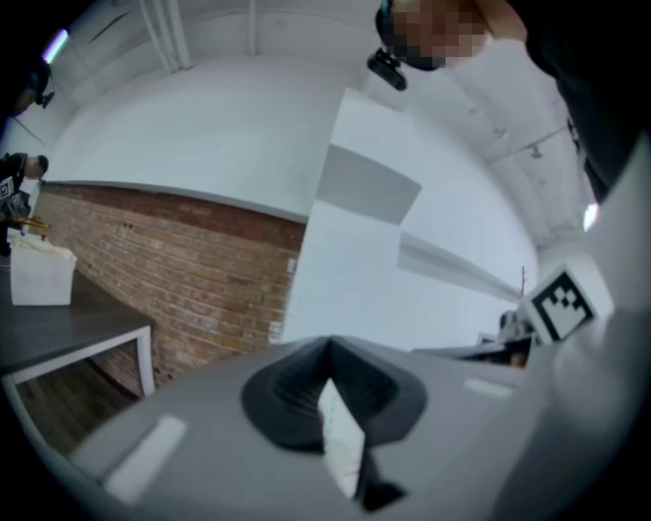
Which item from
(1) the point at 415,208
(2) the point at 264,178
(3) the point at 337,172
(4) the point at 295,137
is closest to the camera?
(3) the point at 337,172

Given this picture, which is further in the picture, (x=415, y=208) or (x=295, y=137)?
(x=415, y=208)

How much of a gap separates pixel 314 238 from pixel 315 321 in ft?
0.987

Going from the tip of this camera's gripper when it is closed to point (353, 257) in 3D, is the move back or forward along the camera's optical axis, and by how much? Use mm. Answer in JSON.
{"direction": "forward", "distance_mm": 477}

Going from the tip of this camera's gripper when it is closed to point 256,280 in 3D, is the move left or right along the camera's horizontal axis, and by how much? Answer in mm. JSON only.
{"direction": "left", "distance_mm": 330}

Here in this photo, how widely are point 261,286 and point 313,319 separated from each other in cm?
30.5

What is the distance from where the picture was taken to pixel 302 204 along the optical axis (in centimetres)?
62.1

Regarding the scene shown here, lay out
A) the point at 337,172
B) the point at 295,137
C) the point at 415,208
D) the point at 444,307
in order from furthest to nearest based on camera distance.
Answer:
the point at 444,307 > the point at 415,208 > the point at 295,137 > the point at 337,172

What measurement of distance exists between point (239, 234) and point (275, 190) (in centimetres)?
27.4

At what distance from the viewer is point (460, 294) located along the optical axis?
97.8cm

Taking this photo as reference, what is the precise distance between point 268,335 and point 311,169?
0.800 metres

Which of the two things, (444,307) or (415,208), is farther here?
(444,307)

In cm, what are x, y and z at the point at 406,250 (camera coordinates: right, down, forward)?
(49.2, -5.1, 88.1)

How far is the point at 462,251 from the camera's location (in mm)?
820

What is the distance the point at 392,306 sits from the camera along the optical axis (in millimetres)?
808

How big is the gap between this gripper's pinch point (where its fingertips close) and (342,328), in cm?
48.1

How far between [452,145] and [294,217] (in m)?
1.716

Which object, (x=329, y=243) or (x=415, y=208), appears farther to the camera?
(x=415, y=208)

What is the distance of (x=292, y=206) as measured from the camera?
2.000 ft

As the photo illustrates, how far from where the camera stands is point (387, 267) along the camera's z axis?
2.022 feet

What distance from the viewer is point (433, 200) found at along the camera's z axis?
2.614 feet

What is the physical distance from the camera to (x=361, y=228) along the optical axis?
61.1 centimetres

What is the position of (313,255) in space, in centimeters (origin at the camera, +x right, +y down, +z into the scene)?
(-4.6, -1.2, 55.3)

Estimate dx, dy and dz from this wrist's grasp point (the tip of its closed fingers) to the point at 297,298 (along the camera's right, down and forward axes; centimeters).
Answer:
(-10.9, 8.5, 41.2)

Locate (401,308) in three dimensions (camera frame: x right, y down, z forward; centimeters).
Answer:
(43.8, 29.1, 82.1)

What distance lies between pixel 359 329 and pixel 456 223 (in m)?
0.946

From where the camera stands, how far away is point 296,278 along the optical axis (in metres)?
0.530
